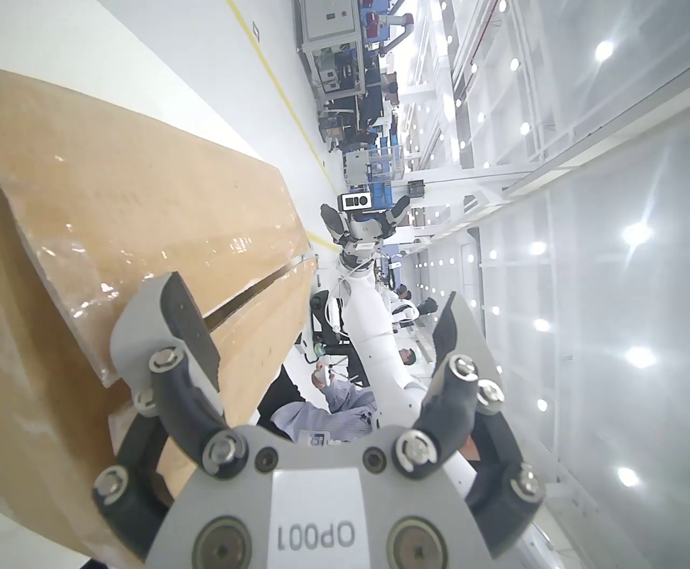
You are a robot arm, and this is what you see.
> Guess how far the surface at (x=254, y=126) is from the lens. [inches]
84.1
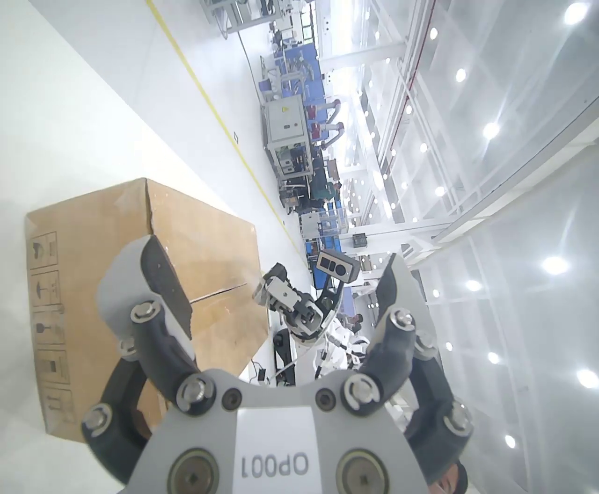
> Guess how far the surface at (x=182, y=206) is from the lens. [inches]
9.2
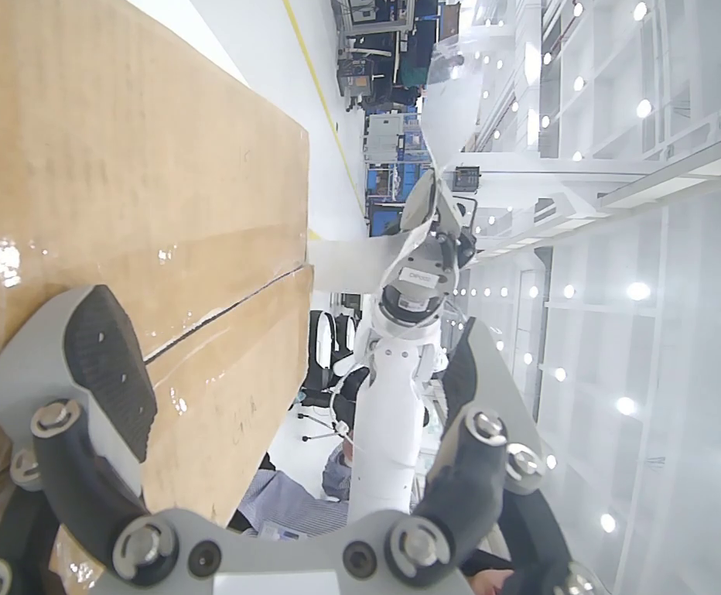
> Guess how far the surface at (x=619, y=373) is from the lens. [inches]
194.1
